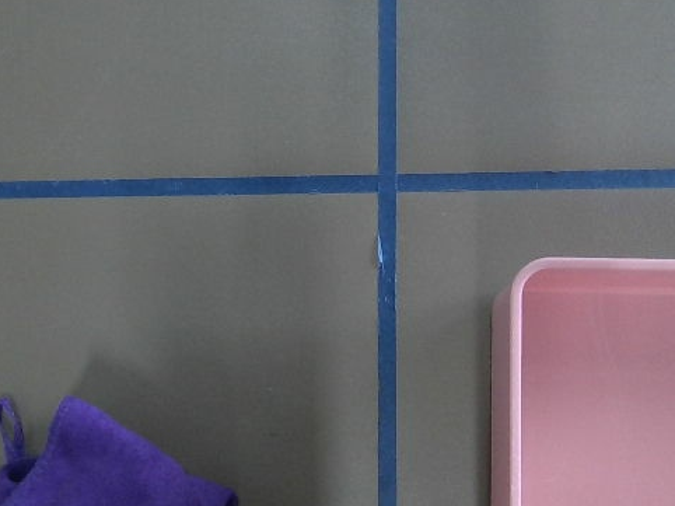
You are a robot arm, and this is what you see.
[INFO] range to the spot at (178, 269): 36.8 cm
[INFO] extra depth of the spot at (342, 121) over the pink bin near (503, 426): 9.2 cm
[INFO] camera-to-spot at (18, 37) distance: 38.4 cm
